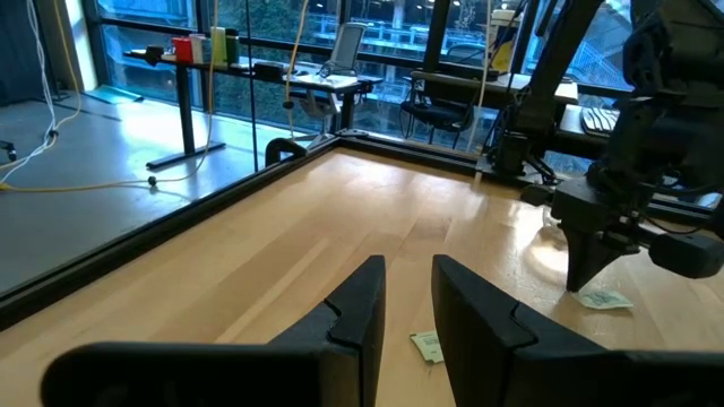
- Point <329, 285> nearer to the lens than point <227, 122>?
- Yes
- Is it point <105, 45> or point <459, 371> that's farther from the camera? Answer in a sentence.
- Checking point <105, 45> against point <459, 371>, the farther from the camera turns out to be point <105, 45>.
- Say the depth of point <157, 123>. Answer in a sentence.
- From the viewpoint of this photo, point <157, 123> is 3.421 meters away.
- Estimate the camera's range to point <499, 247>. Answer in a sentence.
- Point <499, 247> is at a depth of 0.484 meters.
- Now find how far point <499, 247> is from point <329, 285>. Answer in a sentence.
- distance from point <329, 285> to point <499, 247> is roughly 0.243 meters
- Give the depth of point <670, 291> relative to the camera. Answer in a sentence.
- Measured from the camera, point <670, 291> is 0.438 meters away.
